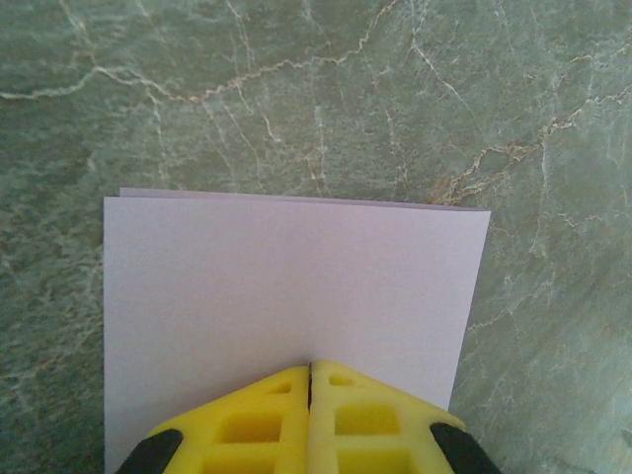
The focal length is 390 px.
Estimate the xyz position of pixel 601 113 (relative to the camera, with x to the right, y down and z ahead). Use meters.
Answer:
(0.117, -0.050, 0.155)

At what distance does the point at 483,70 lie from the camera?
10.9 centimetres

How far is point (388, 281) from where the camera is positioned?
99 millimetres

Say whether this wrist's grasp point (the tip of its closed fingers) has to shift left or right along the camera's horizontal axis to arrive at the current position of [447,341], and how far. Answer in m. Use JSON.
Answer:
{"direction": "right", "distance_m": 0.041}

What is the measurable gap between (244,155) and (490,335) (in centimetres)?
11.2

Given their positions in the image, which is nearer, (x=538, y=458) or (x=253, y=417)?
(x=253, y=417)

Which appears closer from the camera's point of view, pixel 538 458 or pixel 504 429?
pixel 504 429

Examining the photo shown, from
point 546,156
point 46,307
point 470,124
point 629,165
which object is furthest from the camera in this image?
point 629,165

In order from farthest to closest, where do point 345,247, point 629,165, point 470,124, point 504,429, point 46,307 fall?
point 629,165 > point 504,429 > point 470,124 > point 345,247 > point 46,307

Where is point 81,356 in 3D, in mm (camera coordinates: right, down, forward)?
(-38, 20, 64)

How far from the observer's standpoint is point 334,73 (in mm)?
81

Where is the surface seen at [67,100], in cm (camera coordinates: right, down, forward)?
(-3.6, -2.0, 5.7)

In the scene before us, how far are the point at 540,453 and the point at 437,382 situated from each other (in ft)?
0.376

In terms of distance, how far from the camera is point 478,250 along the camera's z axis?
0.389 ft

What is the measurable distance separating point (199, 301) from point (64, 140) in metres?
0.035

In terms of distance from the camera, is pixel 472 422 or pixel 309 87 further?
pixel 472 422

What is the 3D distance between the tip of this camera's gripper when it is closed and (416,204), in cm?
5.2

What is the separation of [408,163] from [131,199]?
0.216ft

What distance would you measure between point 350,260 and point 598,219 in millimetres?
148

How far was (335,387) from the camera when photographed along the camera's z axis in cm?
7.6

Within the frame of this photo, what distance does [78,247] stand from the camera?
0.061 m

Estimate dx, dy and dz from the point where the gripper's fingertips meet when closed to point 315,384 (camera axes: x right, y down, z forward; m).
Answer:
(0.000, -0.006, -0.017)

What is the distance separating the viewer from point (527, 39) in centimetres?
11.8

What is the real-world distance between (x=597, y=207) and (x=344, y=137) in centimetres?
14.7

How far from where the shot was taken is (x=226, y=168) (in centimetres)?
7.2

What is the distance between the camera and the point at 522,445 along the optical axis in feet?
0.569

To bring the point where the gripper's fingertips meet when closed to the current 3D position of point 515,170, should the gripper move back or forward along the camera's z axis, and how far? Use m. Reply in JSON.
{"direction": "forward", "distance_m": 0.034}
